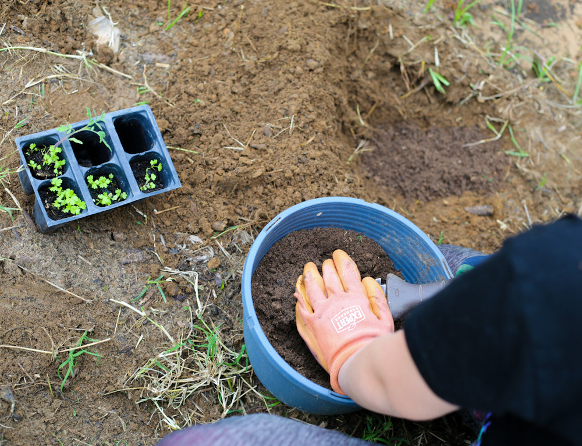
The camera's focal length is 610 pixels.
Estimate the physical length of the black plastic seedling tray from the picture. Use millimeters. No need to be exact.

It's about 205 mm long.

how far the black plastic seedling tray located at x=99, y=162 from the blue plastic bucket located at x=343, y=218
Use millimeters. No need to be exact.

Best guess: 364 mm.

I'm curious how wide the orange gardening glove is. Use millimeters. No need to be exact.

Best guess: 119 mm.

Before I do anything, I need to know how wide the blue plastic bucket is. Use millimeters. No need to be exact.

It measures about 291 mm.

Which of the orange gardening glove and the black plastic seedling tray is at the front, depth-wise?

Going with the orange gardening glove.

